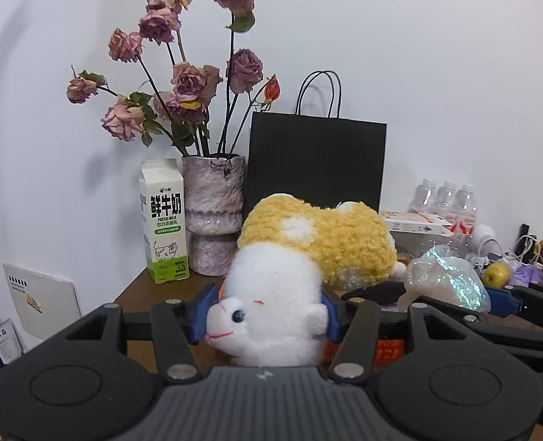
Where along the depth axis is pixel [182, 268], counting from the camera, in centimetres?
54 cm.

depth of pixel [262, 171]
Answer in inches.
20 in.

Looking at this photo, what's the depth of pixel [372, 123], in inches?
19 in.

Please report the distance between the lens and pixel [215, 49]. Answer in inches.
22 in.

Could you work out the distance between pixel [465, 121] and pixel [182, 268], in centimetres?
74 cm.

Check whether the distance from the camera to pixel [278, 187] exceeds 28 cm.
Yes.

